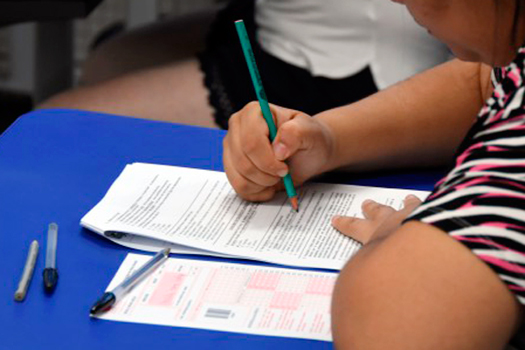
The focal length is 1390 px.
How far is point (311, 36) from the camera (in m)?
1.68
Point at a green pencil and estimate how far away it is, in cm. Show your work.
Pixel: (263, 102)
Edges: (239, 20), (297, 210)
Apparent size = √((297 − 239)² + (210 − 20)²) = 199 px
Physical size ≈ 17.4 cm
Depth = focal length × physical size ÷ apparent size = 1390 × 17.4 ÷ 199 = 121.5 cm
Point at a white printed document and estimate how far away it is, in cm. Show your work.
Pixel: (231, 217)
Edges: (93, 208), (423, 196)
Apparent size = √((423 − 93)² + (208 − 196)²) = 330 px
Physical size ≈ 28.8 cm
Depth = focal length × physical size ÷ apparent size = 1390 × 28.8 ÷ 330 = 121.3 cm
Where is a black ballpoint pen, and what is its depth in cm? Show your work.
Pixel: (128, 283)
Edges: (91, 314), (169, 249)
Apparent size = √((169 − 91)² + (314 − 249)²) = 102 px
Physical size ≈ 8.0 cm
Depth = focal length × physical size ÷ apparent size = 1390 × 8.0 ÷ 102 = 109.0 cm
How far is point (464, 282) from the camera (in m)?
0.95
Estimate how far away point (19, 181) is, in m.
1.27
